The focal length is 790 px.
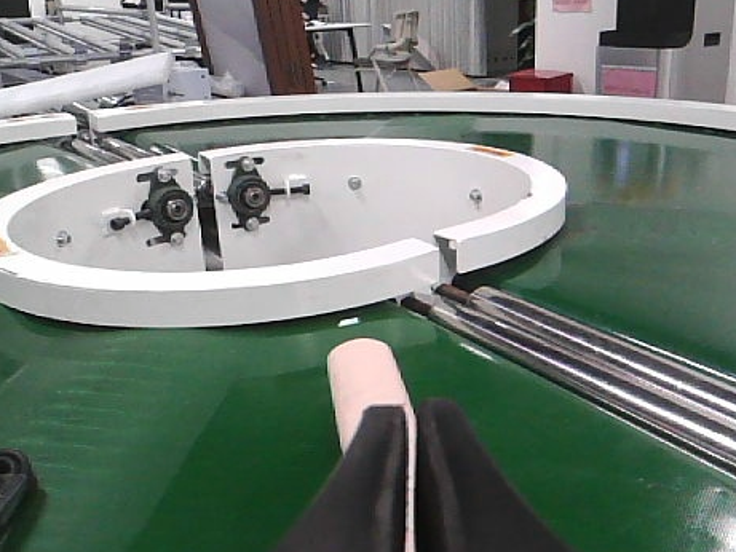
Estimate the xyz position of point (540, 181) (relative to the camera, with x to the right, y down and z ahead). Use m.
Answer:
(0.193, -0.106, 0.871)

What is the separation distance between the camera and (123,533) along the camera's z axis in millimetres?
404

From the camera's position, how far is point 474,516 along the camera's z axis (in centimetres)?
8.3

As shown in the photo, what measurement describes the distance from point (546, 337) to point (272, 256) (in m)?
0.639

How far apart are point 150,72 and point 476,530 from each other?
1.952 m

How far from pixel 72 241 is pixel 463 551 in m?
0.941

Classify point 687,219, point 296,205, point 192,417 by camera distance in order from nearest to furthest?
point 192,417
point 687,219
point 296,205

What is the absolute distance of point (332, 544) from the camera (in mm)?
79

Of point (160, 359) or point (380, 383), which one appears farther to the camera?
point (160, 359)

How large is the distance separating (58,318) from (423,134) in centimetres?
89.3

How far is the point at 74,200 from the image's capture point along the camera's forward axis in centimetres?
95.3

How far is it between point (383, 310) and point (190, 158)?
55.0 centimetres

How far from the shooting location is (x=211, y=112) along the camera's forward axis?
5.235ft

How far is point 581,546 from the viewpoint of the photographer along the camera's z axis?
0.371 metres

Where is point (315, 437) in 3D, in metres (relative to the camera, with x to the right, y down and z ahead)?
(-0.031, 0.096, 0.473)

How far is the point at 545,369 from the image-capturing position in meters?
0.540

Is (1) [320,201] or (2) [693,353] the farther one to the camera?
(1) [320,201]

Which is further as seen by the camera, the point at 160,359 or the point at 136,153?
the point at 136,153

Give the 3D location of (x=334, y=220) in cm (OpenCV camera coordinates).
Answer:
(-4.8, -8.1, 115.0)

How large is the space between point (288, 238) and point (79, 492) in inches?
29.07

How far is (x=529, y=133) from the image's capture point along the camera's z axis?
4.516 ft

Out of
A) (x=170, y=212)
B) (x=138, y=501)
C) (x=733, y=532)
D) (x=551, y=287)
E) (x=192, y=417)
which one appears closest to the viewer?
(x=733, y=532)

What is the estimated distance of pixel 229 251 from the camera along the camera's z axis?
44.64 inches
